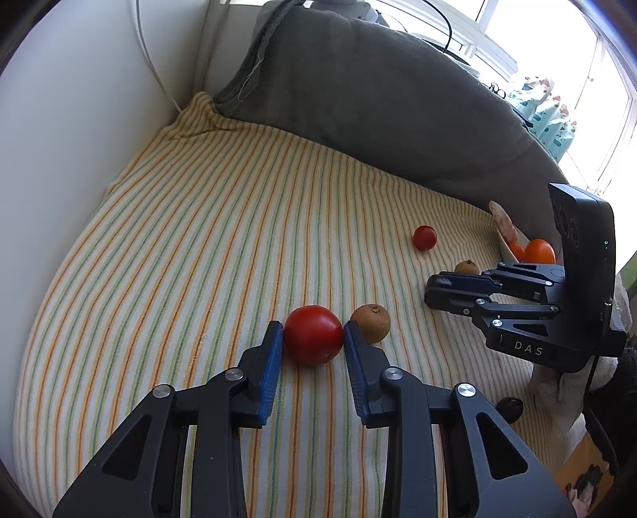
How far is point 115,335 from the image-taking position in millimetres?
96

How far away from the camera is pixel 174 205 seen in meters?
0.168

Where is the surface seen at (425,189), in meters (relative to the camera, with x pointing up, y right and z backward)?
(0.108, 0.160, -0.315)

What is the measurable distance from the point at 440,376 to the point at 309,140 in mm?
288

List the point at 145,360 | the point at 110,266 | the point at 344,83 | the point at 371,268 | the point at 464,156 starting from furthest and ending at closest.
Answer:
the point at 464,156
the point at 344,83
the point at 371,268
the point at 110,266
the point at 145,360

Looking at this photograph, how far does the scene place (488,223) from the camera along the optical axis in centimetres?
34.1

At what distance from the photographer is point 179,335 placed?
11.1 centimetres

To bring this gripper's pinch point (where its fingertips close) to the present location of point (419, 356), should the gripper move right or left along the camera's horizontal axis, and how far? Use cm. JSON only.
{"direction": "right", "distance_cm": 7.2}

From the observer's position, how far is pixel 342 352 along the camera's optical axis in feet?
0.450

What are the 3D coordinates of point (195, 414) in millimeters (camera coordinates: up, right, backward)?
(-49, -39, -62)

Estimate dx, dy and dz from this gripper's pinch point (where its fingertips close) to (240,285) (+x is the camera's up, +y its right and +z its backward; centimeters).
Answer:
(2.2, -4.5, -1.4)

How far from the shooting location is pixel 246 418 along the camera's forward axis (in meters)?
0.065

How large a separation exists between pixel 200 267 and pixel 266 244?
0.051 metres

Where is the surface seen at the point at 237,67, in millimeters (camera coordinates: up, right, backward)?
(243, -95, -220)

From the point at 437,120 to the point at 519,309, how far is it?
0.252 metres

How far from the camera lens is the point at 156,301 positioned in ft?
0.388

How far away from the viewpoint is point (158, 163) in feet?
0.632

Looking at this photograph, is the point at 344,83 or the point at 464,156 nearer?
the point at 344,83

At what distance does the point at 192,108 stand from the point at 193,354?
271 millimetres

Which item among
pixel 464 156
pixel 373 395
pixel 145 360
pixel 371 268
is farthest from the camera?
pixel 464 156

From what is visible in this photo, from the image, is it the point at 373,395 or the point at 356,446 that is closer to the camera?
the point at 373,395

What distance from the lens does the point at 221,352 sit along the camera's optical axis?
0.375 ft

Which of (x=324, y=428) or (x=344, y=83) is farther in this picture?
(x=344, y=83)

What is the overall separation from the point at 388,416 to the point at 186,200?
0.196 metres

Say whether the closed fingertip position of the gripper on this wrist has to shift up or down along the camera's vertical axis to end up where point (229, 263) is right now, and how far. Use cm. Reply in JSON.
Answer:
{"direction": "up", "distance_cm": 3.5}

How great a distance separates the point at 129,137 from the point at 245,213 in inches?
5.84

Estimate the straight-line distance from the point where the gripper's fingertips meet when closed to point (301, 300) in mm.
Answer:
26
